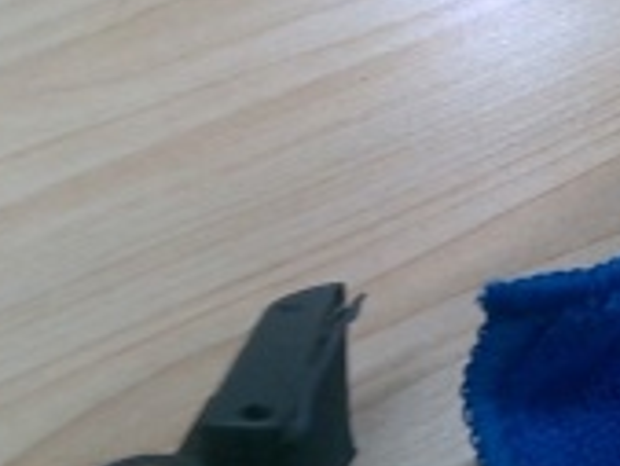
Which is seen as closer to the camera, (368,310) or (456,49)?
(368,310)

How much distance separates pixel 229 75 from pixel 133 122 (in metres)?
0.020

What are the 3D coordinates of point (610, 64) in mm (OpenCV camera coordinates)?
(59, -33, 151)

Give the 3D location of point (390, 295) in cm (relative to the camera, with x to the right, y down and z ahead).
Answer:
(1.3, 1.0, 12.6)

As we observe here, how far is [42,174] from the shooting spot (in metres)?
0.149

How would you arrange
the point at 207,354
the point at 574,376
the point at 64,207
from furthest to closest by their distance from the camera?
the point at 64,207
the point at 207,354
the point at 574,376

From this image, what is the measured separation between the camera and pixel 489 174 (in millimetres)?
138

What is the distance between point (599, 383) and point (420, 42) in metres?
0.087

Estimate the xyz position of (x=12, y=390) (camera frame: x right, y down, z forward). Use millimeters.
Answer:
(-43, 24, 123)

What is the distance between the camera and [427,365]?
117mm

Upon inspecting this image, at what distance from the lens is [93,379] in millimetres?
123

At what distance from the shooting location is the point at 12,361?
126 mm

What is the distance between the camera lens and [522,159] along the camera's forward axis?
0.139 metres

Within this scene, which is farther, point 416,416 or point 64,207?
point 64,207

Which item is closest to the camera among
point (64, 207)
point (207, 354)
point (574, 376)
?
point (574, 376)

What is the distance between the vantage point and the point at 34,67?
16.6 centimetres

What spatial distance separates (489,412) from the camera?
9.4 cm

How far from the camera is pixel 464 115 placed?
14.7 centimetres

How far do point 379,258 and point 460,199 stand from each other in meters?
0.018

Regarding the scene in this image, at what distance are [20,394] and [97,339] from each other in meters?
0.013

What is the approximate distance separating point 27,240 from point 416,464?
0.075 meters

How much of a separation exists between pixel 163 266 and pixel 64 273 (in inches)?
0.62
